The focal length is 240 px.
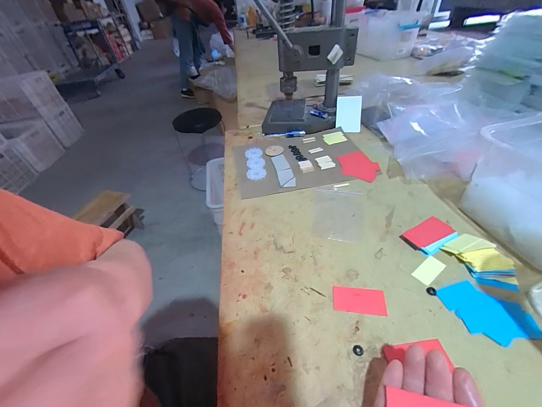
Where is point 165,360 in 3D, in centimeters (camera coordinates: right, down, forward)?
(-17.5, 26.0, 39.2)

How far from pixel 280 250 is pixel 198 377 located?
0.250m

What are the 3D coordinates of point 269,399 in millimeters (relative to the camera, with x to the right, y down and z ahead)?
(-1, 184, 223)

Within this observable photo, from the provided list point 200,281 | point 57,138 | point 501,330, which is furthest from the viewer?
point 57,138

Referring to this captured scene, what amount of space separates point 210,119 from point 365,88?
2.987 feet

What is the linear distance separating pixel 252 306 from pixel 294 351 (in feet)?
0.224

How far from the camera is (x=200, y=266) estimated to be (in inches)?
47.80

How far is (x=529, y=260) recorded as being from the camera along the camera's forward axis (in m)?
0.299

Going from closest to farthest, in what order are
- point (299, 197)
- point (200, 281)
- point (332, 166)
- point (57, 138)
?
1. point (299, 197)
2. point (332, 166)
3. point (200, 281)
4. point (57, 138)

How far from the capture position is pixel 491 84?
1.823 ft

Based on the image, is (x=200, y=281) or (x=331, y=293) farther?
(x=200, y=281)

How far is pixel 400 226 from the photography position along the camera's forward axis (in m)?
0.367

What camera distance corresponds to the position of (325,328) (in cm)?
26.6

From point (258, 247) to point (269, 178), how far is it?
0.571ft

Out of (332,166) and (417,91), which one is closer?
(332,166)

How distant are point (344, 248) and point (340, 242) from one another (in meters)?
0.011

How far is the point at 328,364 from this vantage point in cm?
24.0

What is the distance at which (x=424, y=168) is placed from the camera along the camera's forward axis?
44.8 cm

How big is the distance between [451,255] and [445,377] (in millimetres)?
190

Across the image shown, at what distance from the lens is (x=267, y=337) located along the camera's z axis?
0.857 feet

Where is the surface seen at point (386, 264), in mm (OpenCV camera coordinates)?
(156, 82, 320)

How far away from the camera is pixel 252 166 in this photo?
0.513 meters
